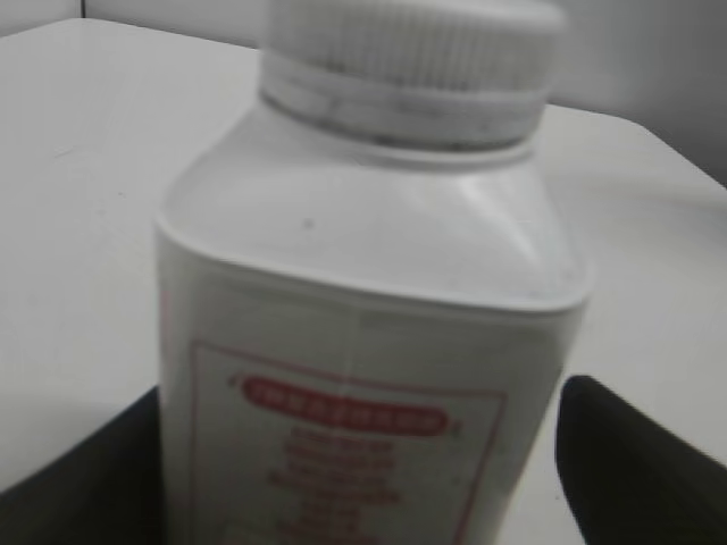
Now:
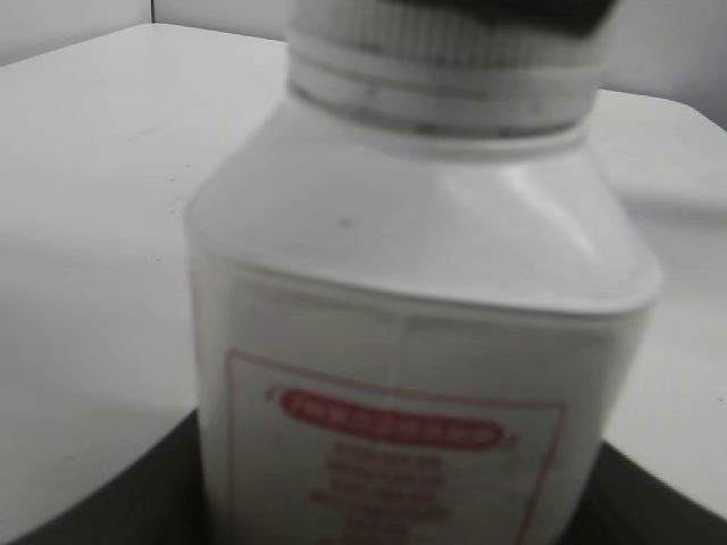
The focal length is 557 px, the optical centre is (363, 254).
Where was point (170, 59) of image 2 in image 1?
[102, 60]
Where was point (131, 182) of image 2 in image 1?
[56, 209]
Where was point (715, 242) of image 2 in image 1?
[681, 274]
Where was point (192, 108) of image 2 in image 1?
[128, 118]
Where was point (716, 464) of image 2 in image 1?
out of view
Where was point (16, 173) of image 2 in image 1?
out of view
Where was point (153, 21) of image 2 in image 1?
[83, 16]
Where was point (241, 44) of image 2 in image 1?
[182, 46]
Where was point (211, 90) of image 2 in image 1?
[150, 97]
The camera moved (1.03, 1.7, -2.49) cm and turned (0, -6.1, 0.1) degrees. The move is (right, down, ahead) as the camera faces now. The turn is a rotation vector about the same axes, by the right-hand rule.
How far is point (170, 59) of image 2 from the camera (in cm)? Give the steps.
In image 1: (102, 60)
Lens distortion: small
Corrected for the turn = (102, 60) rotated by (0, 6.1, -0.1) degrees = (171, 69)
Shift in y = 69 - 59 = 10 px
Pixels from centre = 69 - 254 = -185 px
Depth = (focal length * move down - pixels from centre * move ahead) / shift = (557 * 1.7 - (-185) * (-2.49)) / 10 = (946.9 - 460.65) / 10 = 486.25 / 10 = 48.6 cm
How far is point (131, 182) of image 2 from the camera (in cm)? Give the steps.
In image 1: (56, 209)
Lens distortion: small
Corrected for the turn = (56, 209) rotated by (0, 6.1, -0.1) degrees = (129, 212)
Shift in y = 212 - 182 = 30 px
Pixels from centre = 212 - 254 = -42 px
Depth = (focal length * move down - pixels from centre * move ahead) / shift = (557 * 1.7 - (-42) * (-2.49)) / 30 = (946.9 - 104.58) / 30 = 842.32 / 30 = 28.1 cm
